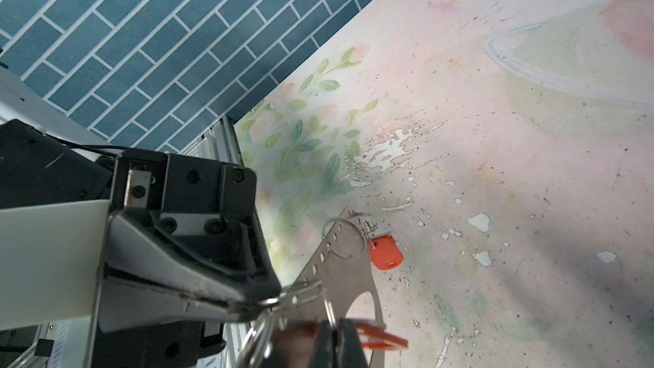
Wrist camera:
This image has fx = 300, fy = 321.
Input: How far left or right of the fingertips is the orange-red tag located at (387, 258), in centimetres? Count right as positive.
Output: 6.4
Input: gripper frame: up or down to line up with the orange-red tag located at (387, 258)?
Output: down
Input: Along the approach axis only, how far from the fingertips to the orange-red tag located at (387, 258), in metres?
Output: 0.201
